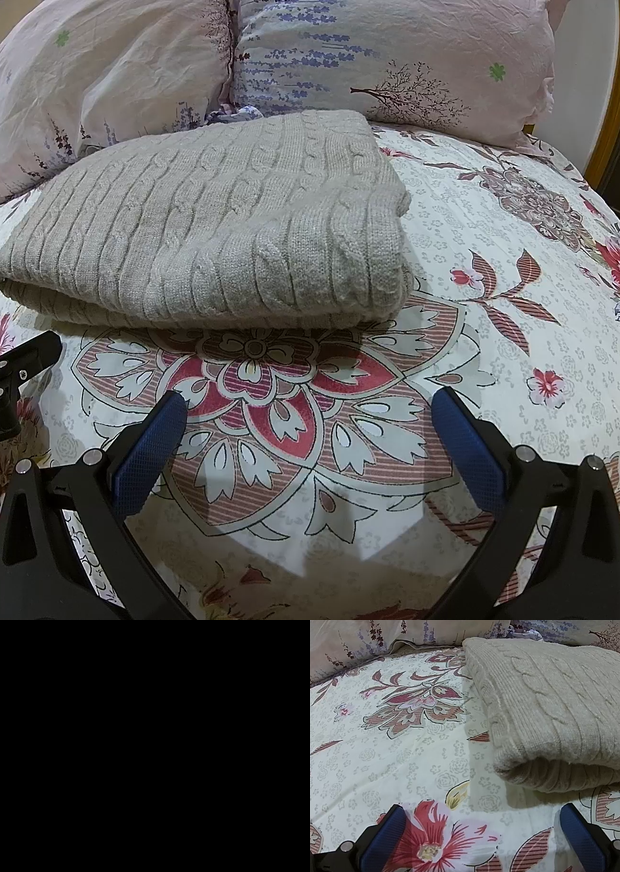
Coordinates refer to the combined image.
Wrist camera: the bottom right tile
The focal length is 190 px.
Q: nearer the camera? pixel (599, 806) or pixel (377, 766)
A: pixel (599, 806)
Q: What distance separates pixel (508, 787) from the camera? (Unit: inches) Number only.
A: 4.2
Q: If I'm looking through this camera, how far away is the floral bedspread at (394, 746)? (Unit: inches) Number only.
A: 5.3
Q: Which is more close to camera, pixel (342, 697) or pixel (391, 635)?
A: pixel (342, 697)
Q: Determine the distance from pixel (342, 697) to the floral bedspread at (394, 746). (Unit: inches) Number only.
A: 5.6
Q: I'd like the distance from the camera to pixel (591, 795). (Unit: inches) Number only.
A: 3.9
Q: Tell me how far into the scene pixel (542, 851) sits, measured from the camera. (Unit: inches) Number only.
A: 3.2
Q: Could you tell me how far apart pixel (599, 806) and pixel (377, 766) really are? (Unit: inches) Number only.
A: 6.2
